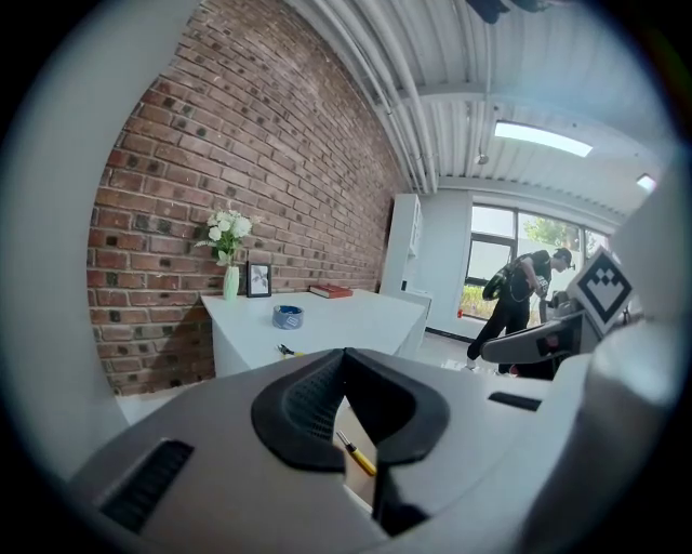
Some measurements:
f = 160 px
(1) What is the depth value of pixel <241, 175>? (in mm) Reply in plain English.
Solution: Along the camera's viewing axis, pixel <241, 175> is 513 millimetres out.
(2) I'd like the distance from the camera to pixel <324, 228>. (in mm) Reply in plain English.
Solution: Measured from the camera, pixel <324, 228> is 988 millimetres away.
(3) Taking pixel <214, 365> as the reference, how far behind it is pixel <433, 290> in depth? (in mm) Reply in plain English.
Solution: Along the viewing axis, pixel <433, 290> lies beyond pixel <214, 365> by 2172 millimetres.
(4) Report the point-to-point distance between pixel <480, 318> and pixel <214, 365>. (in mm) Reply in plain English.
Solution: Straight-line distance, pixel <480, 318> to pixel <214, 365>: 3822 millimetres.
